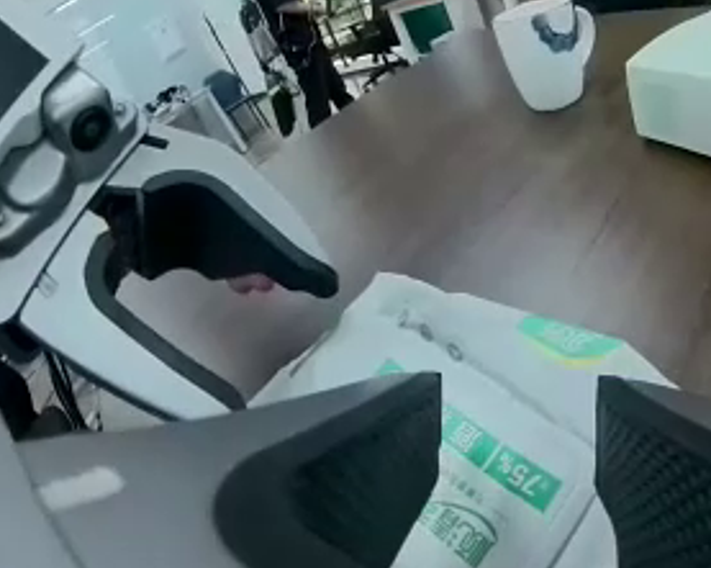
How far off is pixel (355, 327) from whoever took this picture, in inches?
The camera is 7.7 inches from pixel (355, 327).
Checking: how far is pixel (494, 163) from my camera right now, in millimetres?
That's 298 millimetres.
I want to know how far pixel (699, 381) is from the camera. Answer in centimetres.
Around 11.4 centimetres.
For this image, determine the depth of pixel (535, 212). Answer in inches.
Roughly 9.1 inches.
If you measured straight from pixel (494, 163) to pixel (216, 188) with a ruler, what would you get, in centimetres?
Approximately 21.6 centimetres.
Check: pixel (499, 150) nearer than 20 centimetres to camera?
No.
